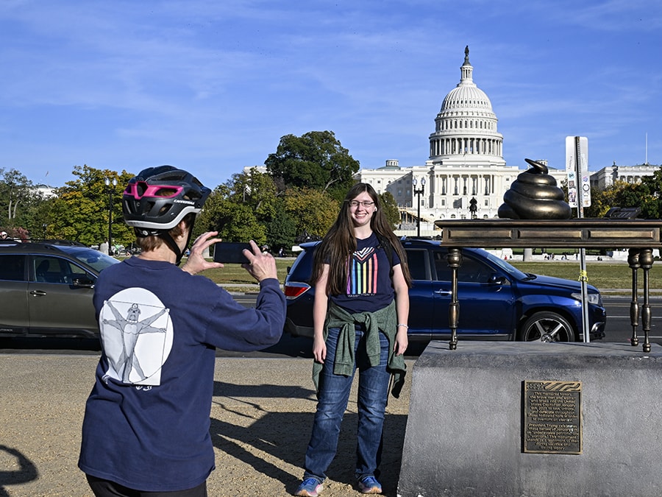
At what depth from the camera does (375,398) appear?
569 centimetres

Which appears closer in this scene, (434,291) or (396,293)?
(396,293)

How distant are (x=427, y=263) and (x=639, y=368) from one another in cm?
722

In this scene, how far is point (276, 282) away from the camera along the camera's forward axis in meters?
3.28

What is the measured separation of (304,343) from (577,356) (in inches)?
356

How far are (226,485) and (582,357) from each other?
7.90 feet

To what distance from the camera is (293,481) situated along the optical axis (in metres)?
5.95

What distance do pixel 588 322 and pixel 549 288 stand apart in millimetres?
682

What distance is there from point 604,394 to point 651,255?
1144 millimetres

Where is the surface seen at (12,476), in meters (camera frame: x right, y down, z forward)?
(-2.14, 1.54, 6.05)

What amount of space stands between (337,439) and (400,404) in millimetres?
3015

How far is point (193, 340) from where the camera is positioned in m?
3.09

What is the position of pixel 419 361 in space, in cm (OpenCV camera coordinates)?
(56, 72, 566)

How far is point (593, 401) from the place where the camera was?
5.40 m

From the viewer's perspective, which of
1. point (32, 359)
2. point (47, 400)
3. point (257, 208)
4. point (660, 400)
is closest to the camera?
point (660, 400)

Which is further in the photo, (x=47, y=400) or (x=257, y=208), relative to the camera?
(x=257, y=208)

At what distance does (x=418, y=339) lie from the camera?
40.4ft

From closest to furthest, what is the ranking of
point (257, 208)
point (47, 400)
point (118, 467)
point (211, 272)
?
point (118, 467), point (47, 400), point (211, 272), point (257, 208)

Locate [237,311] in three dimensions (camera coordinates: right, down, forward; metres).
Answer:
(-0.32, 0.22, 3.10)

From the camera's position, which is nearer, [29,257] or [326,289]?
[326,289]

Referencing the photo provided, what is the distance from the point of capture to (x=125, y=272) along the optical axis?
315cm

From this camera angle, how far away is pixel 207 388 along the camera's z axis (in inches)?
125

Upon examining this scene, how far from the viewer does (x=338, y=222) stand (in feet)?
19.2
